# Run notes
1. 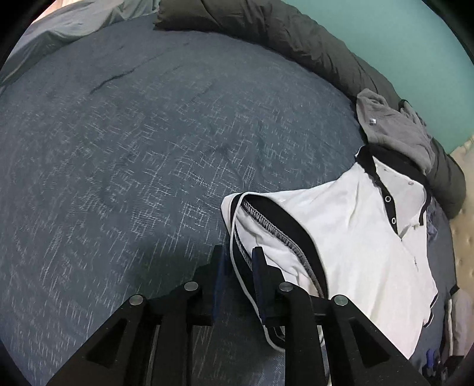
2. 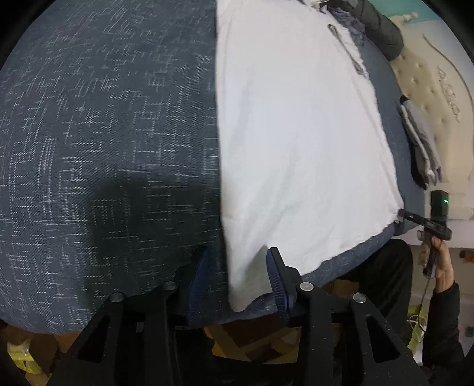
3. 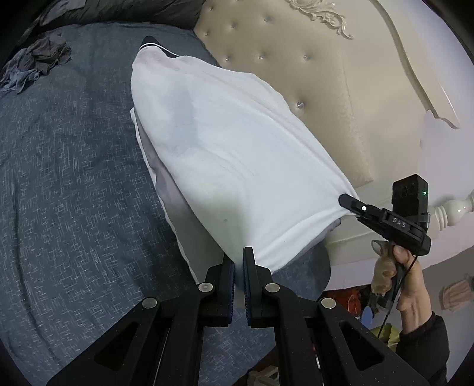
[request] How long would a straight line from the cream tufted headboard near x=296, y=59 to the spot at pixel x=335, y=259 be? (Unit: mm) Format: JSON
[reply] {"answer_mm": 607}
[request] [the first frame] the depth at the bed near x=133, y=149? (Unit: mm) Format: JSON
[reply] {"answer_mm": 157}
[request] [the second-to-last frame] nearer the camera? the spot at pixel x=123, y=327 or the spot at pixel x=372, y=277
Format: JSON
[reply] {"answer": "spot at pixel x=123, y=327"}
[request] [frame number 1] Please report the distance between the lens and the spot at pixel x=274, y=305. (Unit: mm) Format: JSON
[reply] {"answer_mm": 72}
